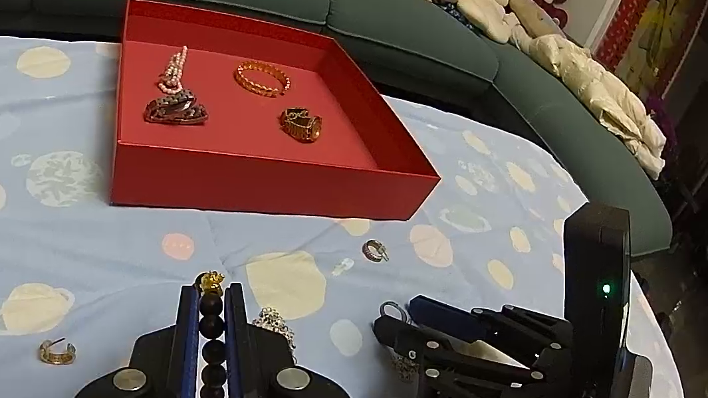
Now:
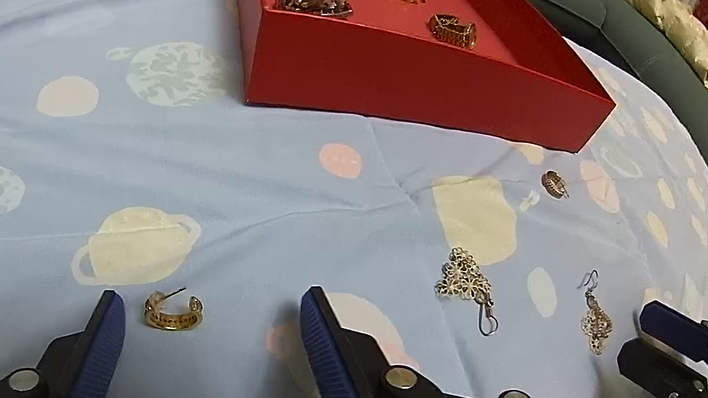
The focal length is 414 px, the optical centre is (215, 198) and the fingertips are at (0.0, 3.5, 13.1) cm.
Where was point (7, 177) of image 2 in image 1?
out of view
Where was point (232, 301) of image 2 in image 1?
[94, 345]
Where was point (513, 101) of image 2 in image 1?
[337, 189]
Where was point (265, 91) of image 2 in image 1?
[125, 195]
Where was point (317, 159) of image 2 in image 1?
[160, 246]
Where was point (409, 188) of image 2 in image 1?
[230, 265]
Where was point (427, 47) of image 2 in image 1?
[251, 160]
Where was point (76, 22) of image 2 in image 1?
out of view
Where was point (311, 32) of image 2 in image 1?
[156, 155]
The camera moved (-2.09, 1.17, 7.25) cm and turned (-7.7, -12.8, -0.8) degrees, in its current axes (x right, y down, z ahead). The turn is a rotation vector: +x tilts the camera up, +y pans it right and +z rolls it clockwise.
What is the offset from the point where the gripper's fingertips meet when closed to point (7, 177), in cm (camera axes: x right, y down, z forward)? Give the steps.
Match in image 1: out of view, so can't triangulate
Depth by eye ~ 14.8 cm
Right of the camera ~ -8.2 cm
Down from the camera ~ -0.8 cm
Offset = (right, down, depth) - fingertips = (-8.2, -0.8, 14.8) - (0.0, 3.5, 13.1) = (-8.2, -4.3, 1.7) cm
Would closing now pinch that exact spot? no
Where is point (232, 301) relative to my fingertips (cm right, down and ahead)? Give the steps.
Match in image 1: (94, 345)
Lens distortion: too large to triangulate
Depth by eye ~ 12.8 cm
Right of the camera = (x - centre x) * depth / focal length = (232 - 215) * 12.8 / 414 = 0.5 cm
Down from the camera = (y - centre y) * depth / focal length = (301 - 198) * 12.8 / 414 = 3.2 cm
Offset = (right, down, depth) - fingertips = (0.5, 3.2, 12.8) - (0.0, 3.5, 13.1) = (0.5, -0.3, -0.3) cm
Would closing now pinch that exact spot? yes
